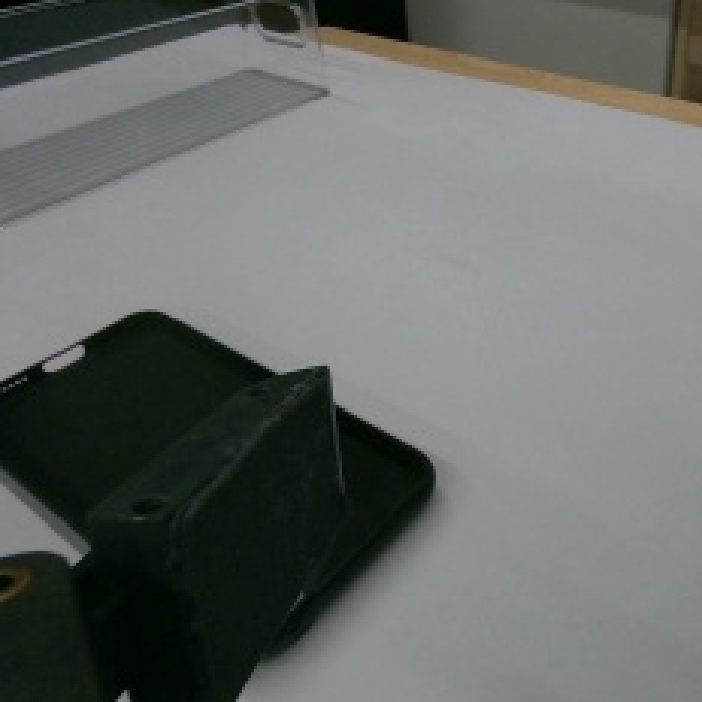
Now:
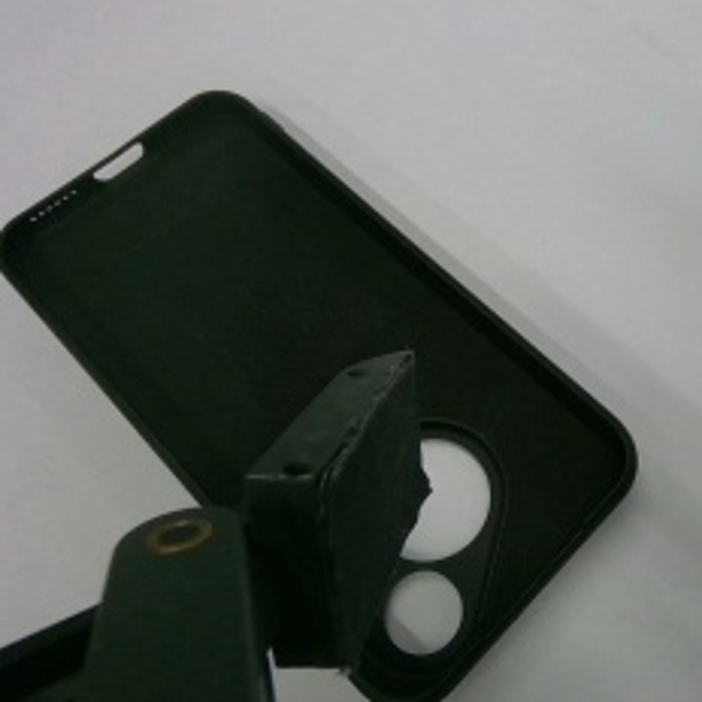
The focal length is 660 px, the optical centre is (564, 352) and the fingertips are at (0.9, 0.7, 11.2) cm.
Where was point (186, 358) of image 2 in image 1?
[100, 470]
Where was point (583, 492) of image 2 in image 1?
[393, 504]
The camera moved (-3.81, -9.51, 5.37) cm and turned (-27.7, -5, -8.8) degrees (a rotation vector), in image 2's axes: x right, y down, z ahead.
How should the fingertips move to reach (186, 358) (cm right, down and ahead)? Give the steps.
Match in image 1: (100, 470)
Lens distortion: small
With the camera's turn undone = (100, 470) rotated by (27.7, 5, 8.8) degrees = (171, 76)
Parallax in y = 76 - 358 = -282 px
Pixels from centre = 76 - 352 = -276 px
Depth = (focal length * move down - pixels from centre * move ahead) / parallax = (660 * (-9.51) - (-276) * 5.37) / (-282) = (-6276.6 - (-1482.12)) / (-282) = -4794.48 / (-282) = 17.0 cm
Right of the camera = (x - centre x) * depth / focal length = (186 - 564) * 17.0 / 660 = -9.7 cm
Down from the camera = (y - centre y) * depth / focal length = (358 - 352) * 17.0 / 660 = 0.2 cm
From the fingertips = (right, down, depth) - fingertips = (-9.7, 0.2, 17.0) - (0.9, 0.7, 11.2) = (-10.6, -0.5, 5.8) cm
Would the fingertips close on that exact spot? no
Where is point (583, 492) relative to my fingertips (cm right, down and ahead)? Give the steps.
Match in image 1: (393, 504)
Lens distortion: small
With the camera's turn undone = (393, 504) rotated by (27.7, 5, 8.8) degrees = (456, 156)
Parallax in y = 156 - 492 = -336 px
Pixels from centre = 156 - 352 = -196 px
Depth = (focal length * move down - pixels from centre * move ahead) / parallax = (660 * (-9.51) - (-196) * 5.37) / (-336) = (-6276.6 - (-1052.52)) / (-336) = -5224.08 / (-336) = 15.5 cm
Right of the camera = (x - centre x) * depth / focal length = (583 - 564) * 15.5 / 660 = 0.4 cm
Down from the camera = (y - centre y) * depth / focal length = (492 - 352) * 15.5 / 660 = 3.3 cm
From the fingertips = (right, down, depth) - fingertips = (0.4, 3.3, 15.5) - (0.9, 0.7, 11.2) = (-0.5, 2.6, 4.3) cm
Would the fingertips close on that exact spot? no
